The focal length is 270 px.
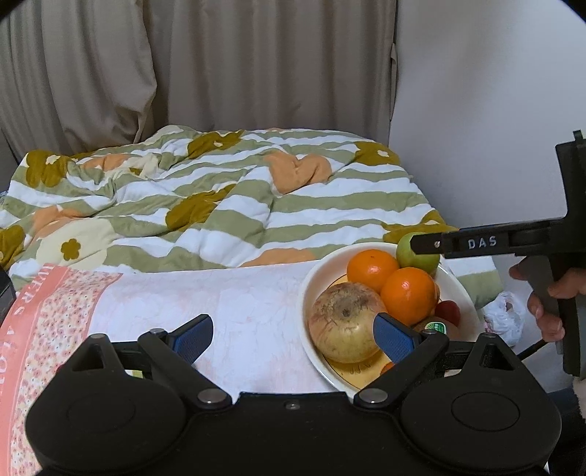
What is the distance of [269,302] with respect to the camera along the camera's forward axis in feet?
0.995

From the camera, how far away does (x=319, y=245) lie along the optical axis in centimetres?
58.6

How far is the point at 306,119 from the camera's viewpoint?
1.280m

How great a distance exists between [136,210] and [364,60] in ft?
3.911

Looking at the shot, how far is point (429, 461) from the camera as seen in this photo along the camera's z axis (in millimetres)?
38

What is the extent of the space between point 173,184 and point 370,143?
79.0 centimetres

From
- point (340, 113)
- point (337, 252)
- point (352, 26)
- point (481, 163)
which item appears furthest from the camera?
point (340, 113)

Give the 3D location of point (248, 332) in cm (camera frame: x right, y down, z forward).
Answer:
(-4.7, 8.1, 27.6)

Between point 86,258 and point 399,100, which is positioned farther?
point 399,100

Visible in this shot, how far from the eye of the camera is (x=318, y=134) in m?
1.111

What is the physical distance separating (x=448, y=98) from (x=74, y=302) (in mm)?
1148

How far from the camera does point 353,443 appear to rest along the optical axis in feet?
0.152

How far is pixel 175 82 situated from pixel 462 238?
1319mm

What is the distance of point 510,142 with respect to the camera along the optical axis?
0.534 metres

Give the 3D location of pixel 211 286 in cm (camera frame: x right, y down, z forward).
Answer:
(-10.1, 3.7, 32.3)

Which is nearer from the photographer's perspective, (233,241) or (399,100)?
(233,241)

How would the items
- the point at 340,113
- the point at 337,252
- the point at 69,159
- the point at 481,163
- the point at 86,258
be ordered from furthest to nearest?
1. the point at 340,113
2. the point at 69,159
3. the point at 481,163
4. the point at 86,258
5. the point at 337,252

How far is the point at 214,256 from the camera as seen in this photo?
1.863 feet

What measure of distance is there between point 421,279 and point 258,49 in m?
1.236

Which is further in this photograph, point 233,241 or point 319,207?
point 319,207

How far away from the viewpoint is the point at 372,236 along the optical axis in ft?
1.894

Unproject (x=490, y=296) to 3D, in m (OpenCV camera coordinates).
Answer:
(0.413, 0.085, 0.462)

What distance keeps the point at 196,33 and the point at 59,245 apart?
3.365 ft
